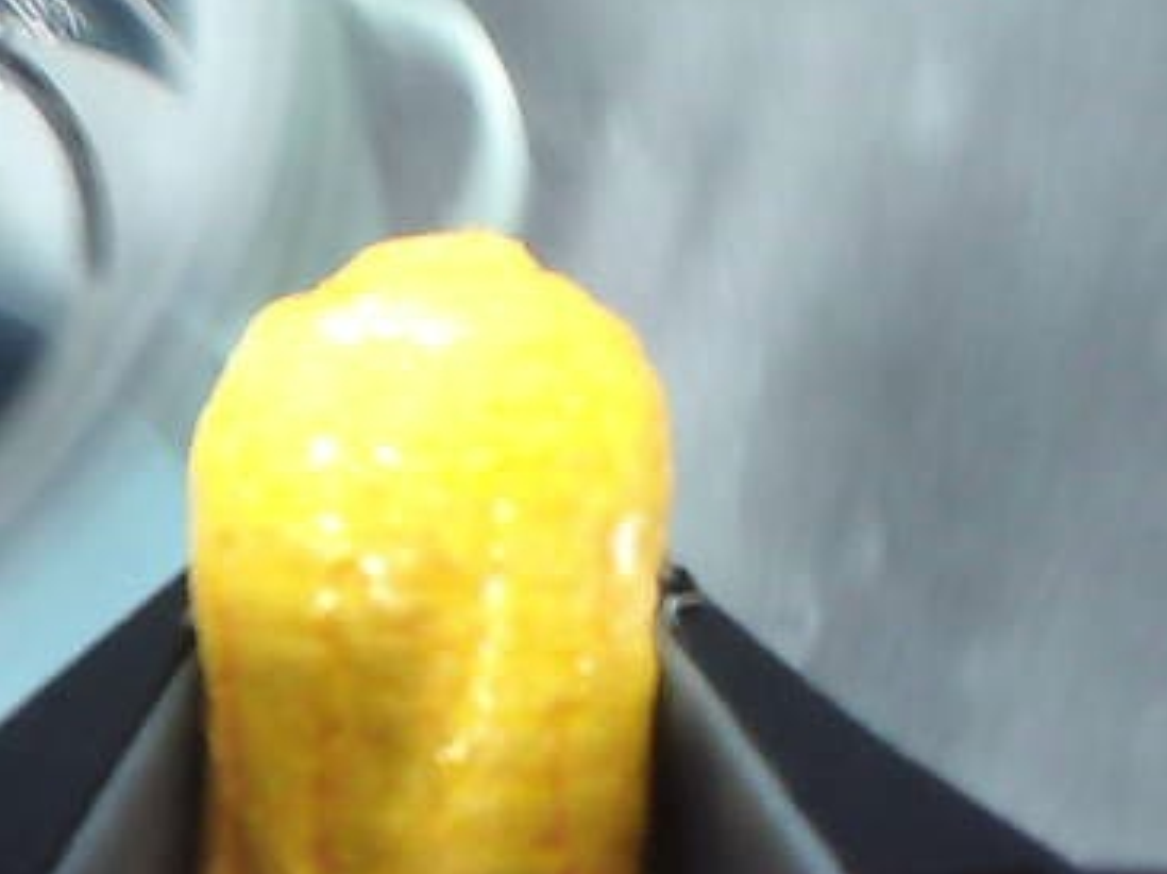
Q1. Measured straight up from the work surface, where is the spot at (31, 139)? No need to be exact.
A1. 5 cm

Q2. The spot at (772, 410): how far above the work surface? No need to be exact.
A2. 0 cm

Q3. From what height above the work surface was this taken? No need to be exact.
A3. 32 cm

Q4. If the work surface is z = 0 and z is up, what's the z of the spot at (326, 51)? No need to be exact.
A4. 13 cm

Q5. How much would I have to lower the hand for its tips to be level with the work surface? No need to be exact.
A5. 19 cm

